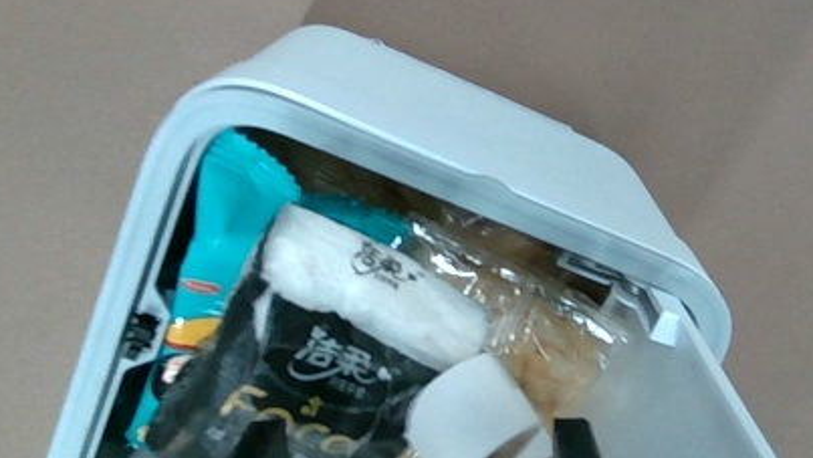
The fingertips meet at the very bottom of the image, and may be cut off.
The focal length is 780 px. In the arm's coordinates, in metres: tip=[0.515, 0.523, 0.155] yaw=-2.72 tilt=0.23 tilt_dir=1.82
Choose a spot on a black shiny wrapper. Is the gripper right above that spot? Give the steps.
Black shiny wrapper: at (289, 390)
Where the gripper would land: (422, 431)
Offset right in the picture ≈ -0.030 m
Offset up in the picture ≈ 0.010 m
Picture right, in the arm's axes = (cos(yaw), sin(yaw)) = (cos(-2.72), sin(-2.72)) = (-0.912, -0.409)
Picture up, in the arm's axes = (-sin(yaw), cos(yaw)) = (0.409, -0.912)
Move = offset right × picture right + offset up × picture up = -0.030 × (-0.912, -0.409) + 0.010 × (0.409, -0.912) = (0.031, 0.003) m
Goal = tip + move = (0.515, 0.523) + (0.031, 0.003) = (0.546, 0.526) m
Distance to move = √(0.031² + 0.003²) = 0.031 m
Lined up (within 0.02 m)? 0.031 ≥ 0.02, so no
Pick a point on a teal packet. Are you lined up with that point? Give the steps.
Teal packet: at (224, 218)
Where the gripper would land: (422, 431)
Offset right in the picture ≈ -0.050 m
Offset up in the picture ≈ 0.039 m
Picture right, in the arm's axes = (cos(yaw), sin(yaw)) = (cos(-2.72), sin(-2.72)) = (-0.912, -0.409)
Picture up, in the arm's axes = (-sin(yaw), cos(yaw)) = (0.409, -0.912)
Move = offset right × picture right + offset up × picture up = -0.050 × (-0.912, -0.409) + 0.039 × (0.409, -0.912) = (0.062, -0.015) m
Goal = tip + move = (0.515, 0.523) + (0.062, -0.015) = (0.577, 0.508) m
Distance to move = √(0.062² + (-0.015)²) = 0.064 m
Lined up (within 0.02 m)? 0.064 ≥ 0.02, so no
